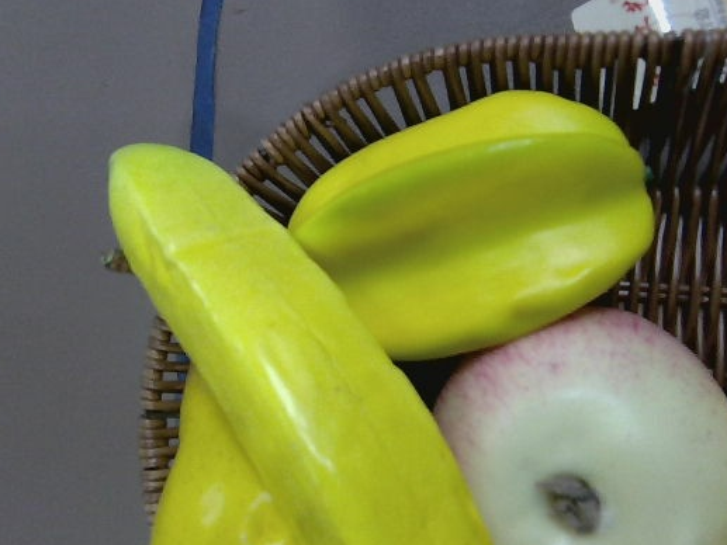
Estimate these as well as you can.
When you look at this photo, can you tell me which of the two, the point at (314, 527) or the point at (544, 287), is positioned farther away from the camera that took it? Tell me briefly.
The point at (544, 287), I'd say.
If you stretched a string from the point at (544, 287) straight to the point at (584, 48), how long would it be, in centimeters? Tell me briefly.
approx 6.8 cm
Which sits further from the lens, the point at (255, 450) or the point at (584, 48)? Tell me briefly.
The point at (584, 48) is farther.
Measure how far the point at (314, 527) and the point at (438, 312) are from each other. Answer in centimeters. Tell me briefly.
It comes to 5.9 cm.
